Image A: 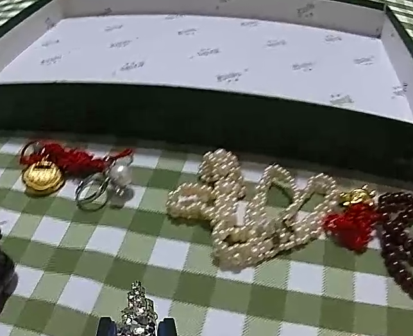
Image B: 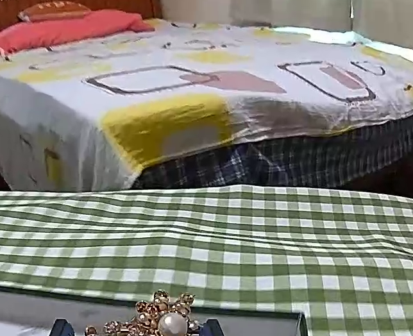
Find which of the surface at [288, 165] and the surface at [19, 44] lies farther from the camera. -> the surface at [19, 44]
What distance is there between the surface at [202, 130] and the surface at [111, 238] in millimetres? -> 293 millimetres
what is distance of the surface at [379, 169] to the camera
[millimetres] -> 1073 millimetres
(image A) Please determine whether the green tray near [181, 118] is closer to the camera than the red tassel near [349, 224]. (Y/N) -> N
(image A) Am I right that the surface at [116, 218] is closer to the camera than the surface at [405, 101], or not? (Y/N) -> Y
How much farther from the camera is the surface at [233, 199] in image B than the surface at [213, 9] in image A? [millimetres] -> 122 millimetres
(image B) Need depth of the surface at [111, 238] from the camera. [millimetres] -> 370 millimetres
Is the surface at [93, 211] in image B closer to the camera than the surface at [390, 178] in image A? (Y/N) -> N
